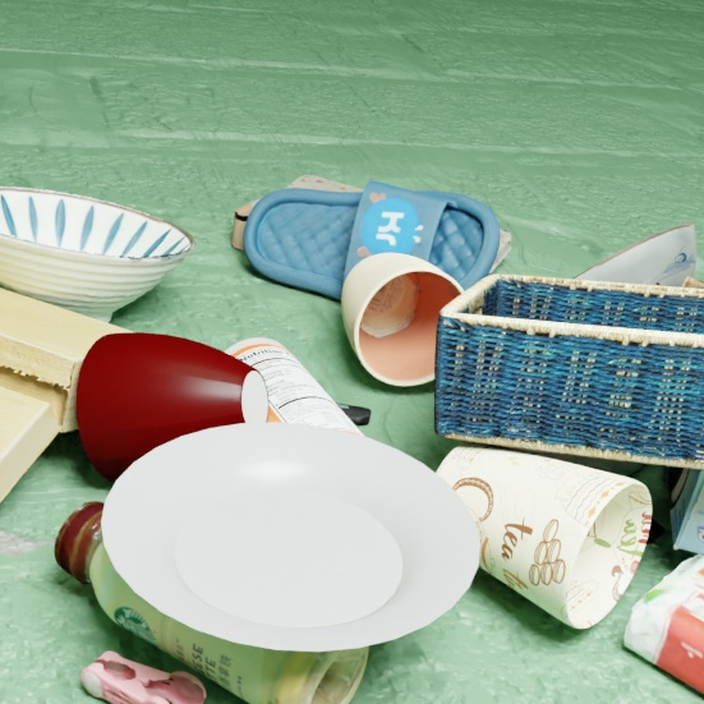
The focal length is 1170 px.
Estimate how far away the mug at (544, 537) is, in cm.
63.7
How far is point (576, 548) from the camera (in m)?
0.677
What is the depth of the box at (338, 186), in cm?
102.8
